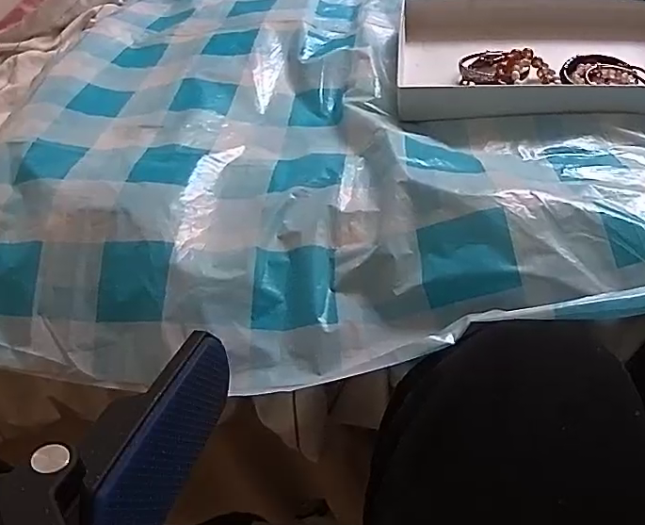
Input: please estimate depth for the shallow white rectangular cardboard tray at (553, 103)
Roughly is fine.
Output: 45 centimeters
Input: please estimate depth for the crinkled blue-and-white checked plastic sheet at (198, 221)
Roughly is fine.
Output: 40 centimeters
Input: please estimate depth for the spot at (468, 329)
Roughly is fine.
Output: 31 centimeters
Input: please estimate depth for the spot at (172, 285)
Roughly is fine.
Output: 37 centimeters
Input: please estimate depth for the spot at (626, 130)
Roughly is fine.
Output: 43 centimeters
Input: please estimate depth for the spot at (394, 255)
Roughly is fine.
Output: 36 centimeters
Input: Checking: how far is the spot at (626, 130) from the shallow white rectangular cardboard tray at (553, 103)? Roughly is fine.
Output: 7 centimeters
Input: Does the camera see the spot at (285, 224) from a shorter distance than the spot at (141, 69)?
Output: Yes
